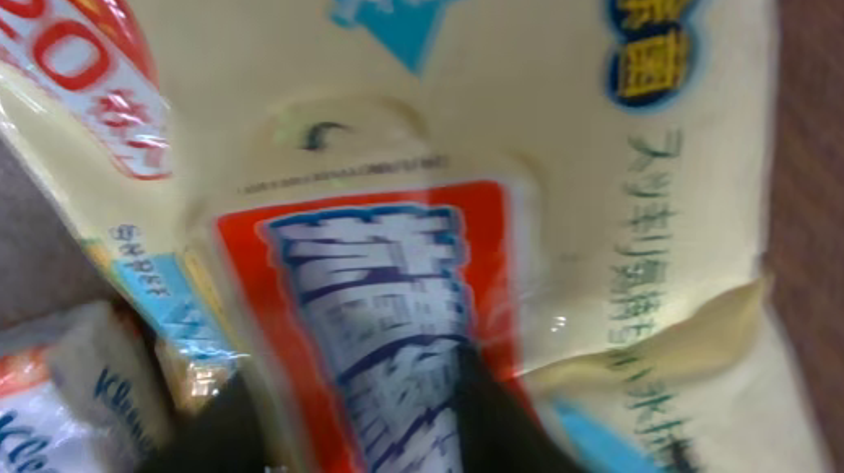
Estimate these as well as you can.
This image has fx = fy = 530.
depth at the packet seen at (33, 400) (centimetres): 9.3
in-plane offset from the gripper axis to the packet seen at (33, 400) (centimetres; use signs: + is right and down): [-5.8, +0.4]
